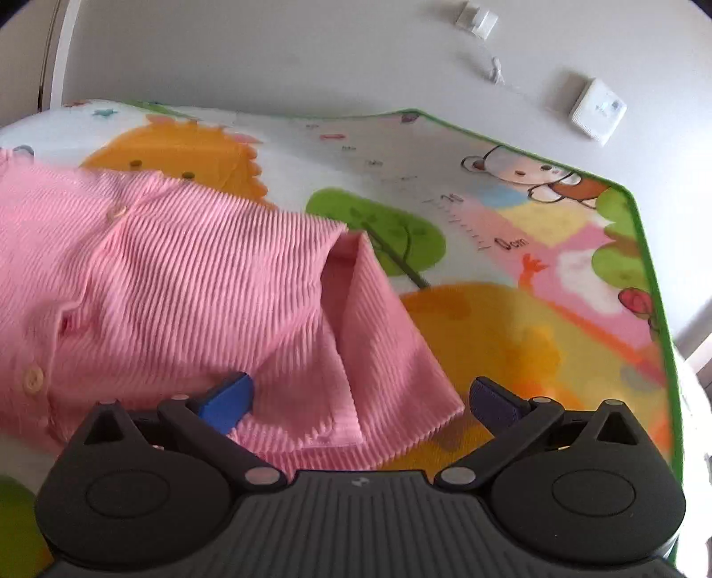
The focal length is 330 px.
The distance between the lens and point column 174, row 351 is 12.8 centimetres.
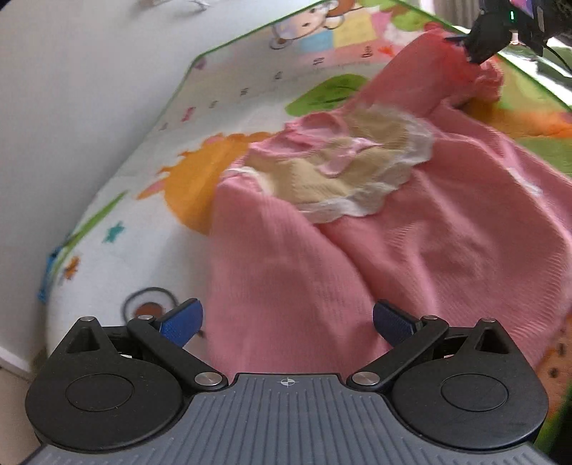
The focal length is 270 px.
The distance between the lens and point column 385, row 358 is 7.0 centimetres.
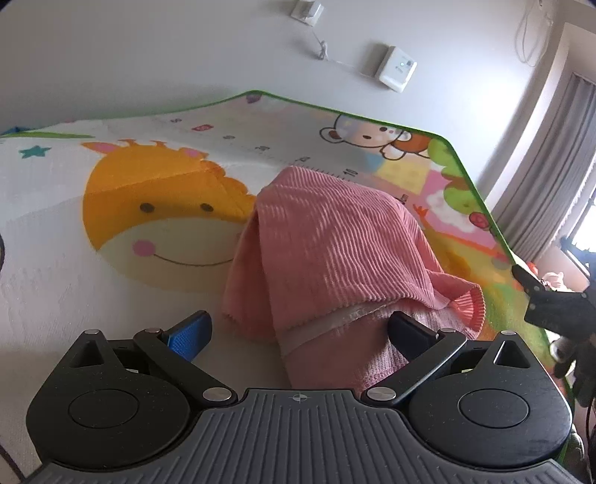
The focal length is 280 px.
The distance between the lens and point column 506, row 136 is 116.2 centimetres.
